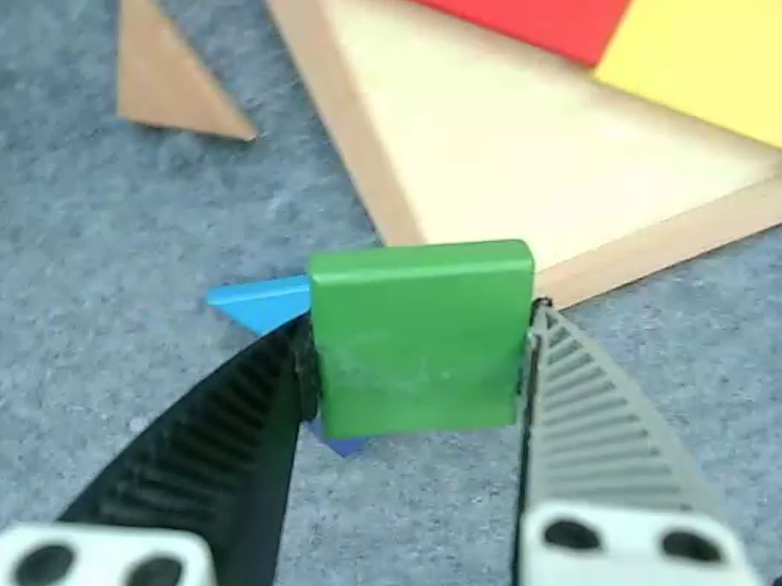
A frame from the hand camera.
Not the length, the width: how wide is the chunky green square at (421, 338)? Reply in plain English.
Just about 3.9 cm.
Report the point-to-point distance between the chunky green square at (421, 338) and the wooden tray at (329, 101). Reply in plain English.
Roughly 6.8 cm.
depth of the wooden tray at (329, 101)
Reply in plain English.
The wooden tray at (329, 101) sits about 16.4 cm away.
